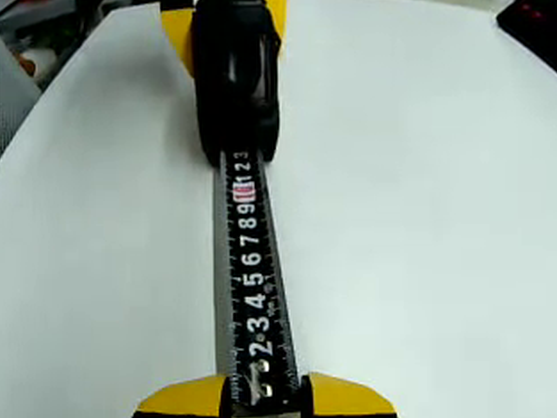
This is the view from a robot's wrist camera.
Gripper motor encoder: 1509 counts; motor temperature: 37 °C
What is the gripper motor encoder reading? The gripper motor encoder reads 1509 counts.
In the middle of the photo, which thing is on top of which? The tape measure is on the white surface
closest to cam between the blade at pixel (248, 280) and the point at pixel (235, 77)? the blade
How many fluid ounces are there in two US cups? 16 fluid ounces
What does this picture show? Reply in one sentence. A black tape measure is pulled open across a white surface, with the yellow and black fingers of a gripper at the bottom edge.
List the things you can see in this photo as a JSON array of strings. ["tape measure", "white surface", "yellow and black gripper fingers", "dark object with red marks", "grey mesh object"]
